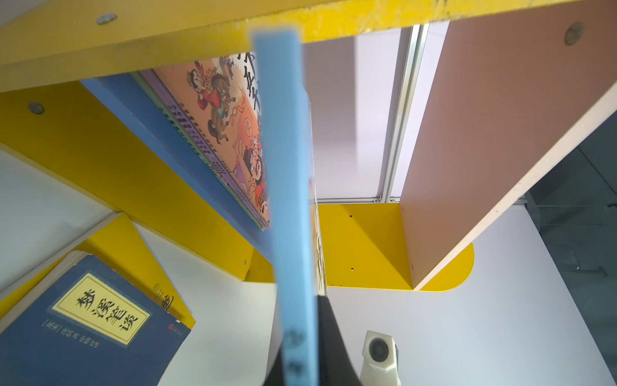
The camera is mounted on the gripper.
[request] In terms of depth, which comes first from the camera: the point at (396, 309) or the point at (499, 104)?
[reply] The point at (499, 104) is in front.
[request] Could you check which is nearer to the camera, the point at (393, 58) or the point at (182, 267)?
[reply] Going with the point at (182, 267).
[request] Which is closer: the point at (152, 320), the point at (213, 109)?
[reply] The point at (213, 109) is closer.
[request] Estimate depth: the point at (464, 182). Report lengths in millimeters.
[reply] Approximately 235 millimeters.
